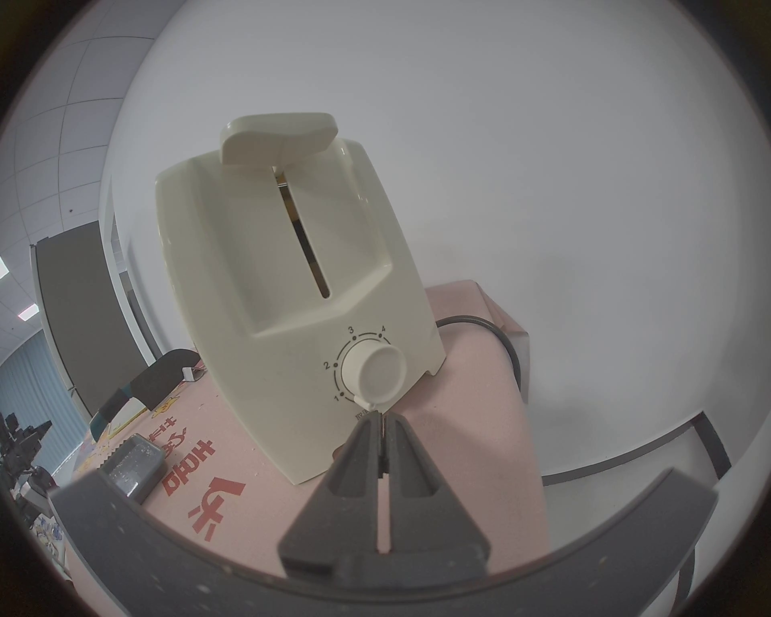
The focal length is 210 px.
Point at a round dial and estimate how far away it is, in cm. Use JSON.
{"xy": [373, 369], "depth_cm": 8.8}
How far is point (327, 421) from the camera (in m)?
0.087
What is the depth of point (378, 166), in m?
0.288
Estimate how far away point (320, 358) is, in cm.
8.6
